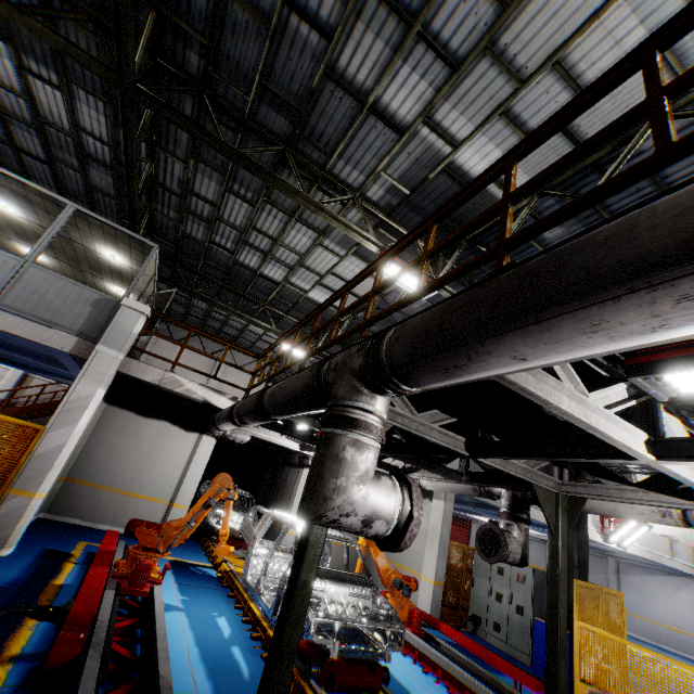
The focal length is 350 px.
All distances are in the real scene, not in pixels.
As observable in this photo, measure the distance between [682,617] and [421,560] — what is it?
18.6 metres

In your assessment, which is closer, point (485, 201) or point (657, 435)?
point (657, 435)

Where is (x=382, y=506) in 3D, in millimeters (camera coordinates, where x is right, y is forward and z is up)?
(255, 2512, -1158)

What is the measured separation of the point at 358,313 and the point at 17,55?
10995 millimetres

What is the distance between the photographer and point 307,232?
10.2 metres

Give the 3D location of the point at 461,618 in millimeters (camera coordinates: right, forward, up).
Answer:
(3518, 10672, -8354)

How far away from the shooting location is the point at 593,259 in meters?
1.29

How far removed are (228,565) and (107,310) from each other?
7090mm

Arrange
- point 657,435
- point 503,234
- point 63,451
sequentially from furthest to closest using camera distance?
1. point 63,451
2. point 657,435
3. point 503,234

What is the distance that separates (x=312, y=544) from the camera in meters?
3.29

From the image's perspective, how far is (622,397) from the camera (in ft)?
9.87

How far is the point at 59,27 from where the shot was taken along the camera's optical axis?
678cm

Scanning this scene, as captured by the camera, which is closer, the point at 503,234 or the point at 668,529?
the point at 503,234

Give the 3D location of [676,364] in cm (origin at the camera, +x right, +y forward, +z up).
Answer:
(232, 245, -13)

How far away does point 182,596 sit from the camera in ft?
22.4

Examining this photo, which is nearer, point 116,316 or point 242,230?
point 116,316

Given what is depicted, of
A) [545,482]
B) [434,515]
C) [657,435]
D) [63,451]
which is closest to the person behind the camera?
[657,435]

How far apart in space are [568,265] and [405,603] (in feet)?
29.8

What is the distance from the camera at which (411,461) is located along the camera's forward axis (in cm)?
660

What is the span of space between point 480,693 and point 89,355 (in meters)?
9.93

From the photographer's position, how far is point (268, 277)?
13.0 metres

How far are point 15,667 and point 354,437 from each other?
4.62 metres

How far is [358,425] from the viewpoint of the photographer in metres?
2.57
